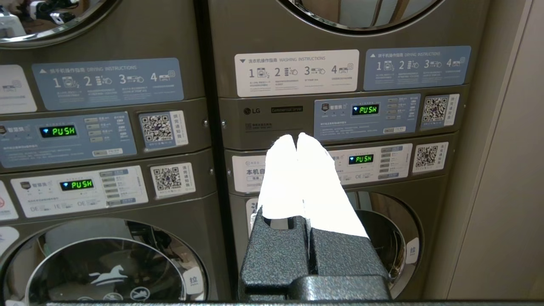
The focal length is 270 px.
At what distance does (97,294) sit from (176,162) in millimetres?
477

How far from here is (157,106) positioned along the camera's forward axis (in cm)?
63.0

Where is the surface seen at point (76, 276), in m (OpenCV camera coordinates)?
(-0.545, 0.339, 0.758)

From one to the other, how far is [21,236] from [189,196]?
1.350 ft

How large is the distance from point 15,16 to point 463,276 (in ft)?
4.786

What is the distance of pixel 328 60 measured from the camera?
24.71 inches

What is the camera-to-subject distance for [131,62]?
585 millimetres

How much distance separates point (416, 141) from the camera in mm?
751

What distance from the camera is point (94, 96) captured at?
591mm

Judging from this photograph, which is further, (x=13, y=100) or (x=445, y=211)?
(x=445, y=211)

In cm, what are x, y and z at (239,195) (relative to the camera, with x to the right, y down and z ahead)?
(-8.9, 11.3, 74.8)

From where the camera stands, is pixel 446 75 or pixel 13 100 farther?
pixel 446 75

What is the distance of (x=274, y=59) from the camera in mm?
614

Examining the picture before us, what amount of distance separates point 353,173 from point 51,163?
0.736 meters

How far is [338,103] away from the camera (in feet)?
2.192

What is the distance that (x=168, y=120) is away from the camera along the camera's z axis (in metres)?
0.649

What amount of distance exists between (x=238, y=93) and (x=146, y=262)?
55.1cm

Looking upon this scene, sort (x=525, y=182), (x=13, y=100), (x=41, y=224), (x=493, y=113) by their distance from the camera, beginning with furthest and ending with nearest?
(x=525, y=182), (x=493, y=113), (x=41, y=224), (x=13, y=100)

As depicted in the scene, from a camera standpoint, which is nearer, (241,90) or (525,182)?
(241,90)

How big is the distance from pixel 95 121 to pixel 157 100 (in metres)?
0.142

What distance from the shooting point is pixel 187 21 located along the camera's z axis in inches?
23.49

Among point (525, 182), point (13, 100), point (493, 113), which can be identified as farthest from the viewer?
point (525, 182)

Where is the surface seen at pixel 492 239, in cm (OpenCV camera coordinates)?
(75.6, 29.4, 93.8)
